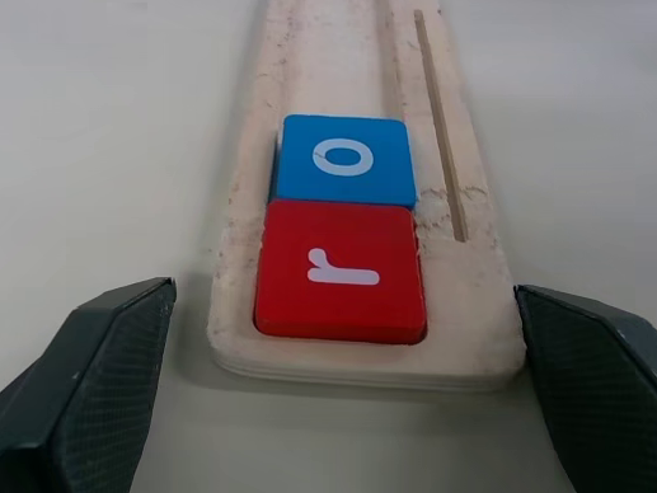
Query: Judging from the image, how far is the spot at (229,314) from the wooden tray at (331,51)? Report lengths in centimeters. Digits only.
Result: 10.6
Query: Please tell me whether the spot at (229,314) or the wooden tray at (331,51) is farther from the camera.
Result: wooden tray at (331,51)
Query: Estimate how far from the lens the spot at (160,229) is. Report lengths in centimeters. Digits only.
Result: 11.7
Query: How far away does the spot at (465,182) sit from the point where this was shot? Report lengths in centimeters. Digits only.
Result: 12.1
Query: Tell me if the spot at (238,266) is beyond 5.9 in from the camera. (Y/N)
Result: N
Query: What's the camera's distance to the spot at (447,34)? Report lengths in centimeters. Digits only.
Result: 18.6
